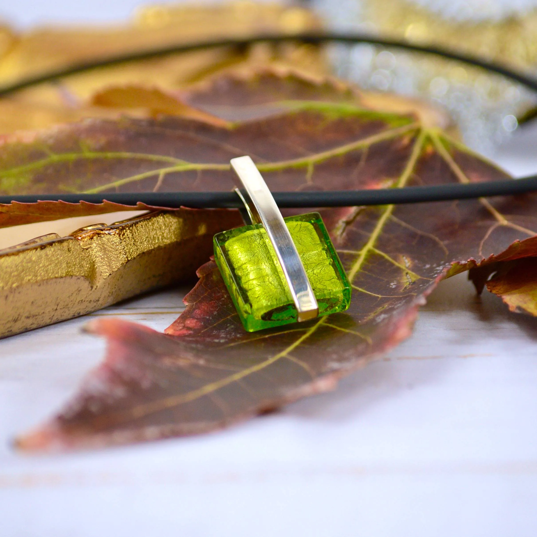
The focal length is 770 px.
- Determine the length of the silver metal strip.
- 1.1 inches
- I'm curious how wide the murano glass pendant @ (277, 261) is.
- 0.7 inches
